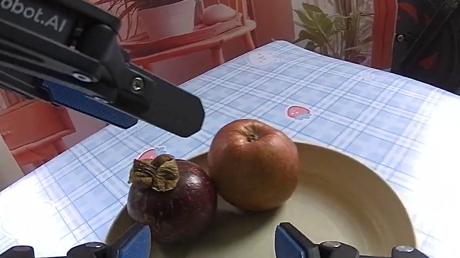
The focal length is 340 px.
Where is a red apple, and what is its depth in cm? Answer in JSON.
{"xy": [253, 163], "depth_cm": 21.0}
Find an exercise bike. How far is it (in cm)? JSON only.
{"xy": [435, 50], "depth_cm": 91.2}
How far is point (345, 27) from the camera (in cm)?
92.0
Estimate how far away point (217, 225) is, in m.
0.23
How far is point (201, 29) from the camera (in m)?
0.82
